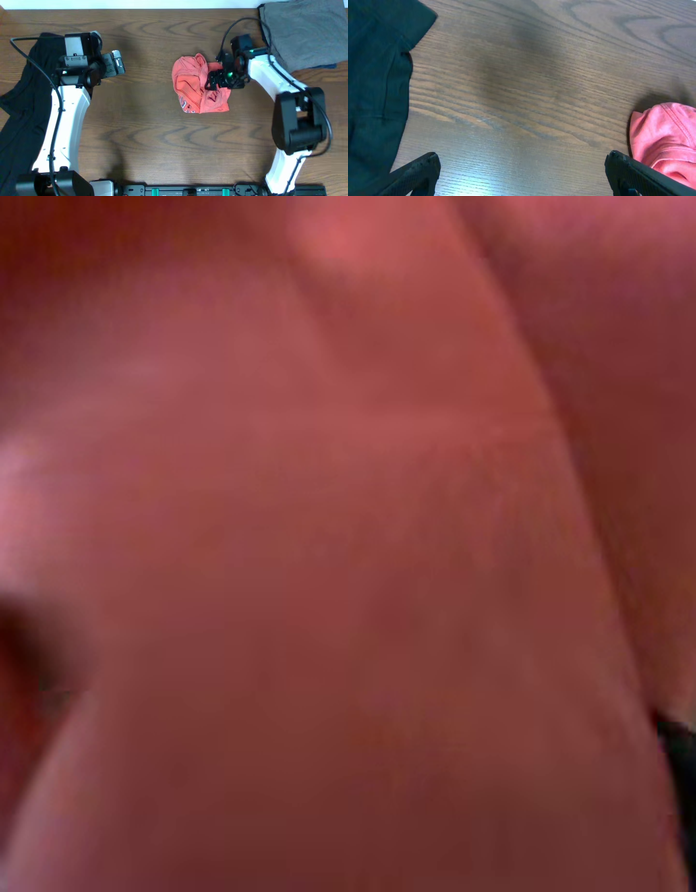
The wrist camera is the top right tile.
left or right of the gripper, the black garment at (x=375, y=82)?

left

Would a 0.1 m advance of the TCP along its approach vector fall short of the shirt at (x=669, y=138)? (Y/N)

Y

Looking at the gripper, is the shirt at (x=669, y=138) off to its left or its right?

right

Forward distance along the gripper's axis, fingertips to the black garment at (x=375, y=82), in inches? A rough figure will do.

approximately 7 in

